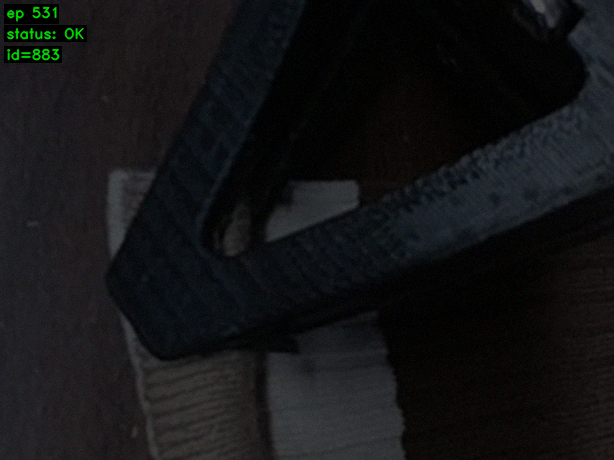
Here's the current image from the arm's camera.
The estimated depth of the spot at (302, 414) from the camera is 11 cm.
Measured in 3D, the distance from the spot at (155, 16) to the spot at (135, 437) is 7 cm.
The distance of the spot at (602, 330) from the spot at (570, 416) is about 2 cm.
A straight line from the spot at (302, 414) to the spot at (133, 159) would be 5 cm long.
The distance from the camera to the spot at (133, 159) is 12 cm.
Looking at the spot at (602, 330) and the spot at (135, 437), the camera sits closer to the spot at (135, 437).
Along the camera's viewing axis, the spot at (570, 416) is 12 cm out.
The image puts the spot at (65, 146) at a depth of 11 cm.
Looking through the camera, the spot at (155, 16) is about 13 cm away.
